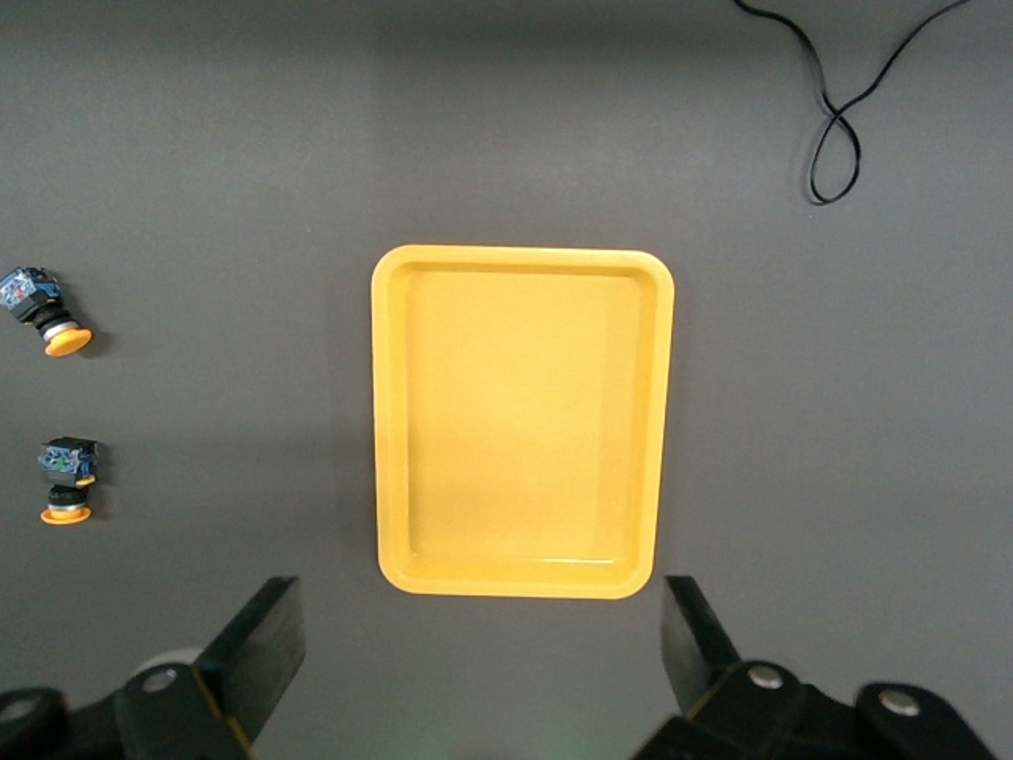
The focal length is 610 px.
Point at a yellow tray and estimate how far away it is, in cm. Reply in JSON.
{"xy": [523, 357], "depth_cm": 57.7}
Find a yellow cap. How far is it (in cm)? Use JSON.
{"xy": [68, 341], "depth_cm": 55.9}
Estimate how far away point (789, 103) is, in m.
0.527
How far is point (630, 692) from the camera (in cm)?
65.3
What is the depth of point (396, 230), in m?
0.556
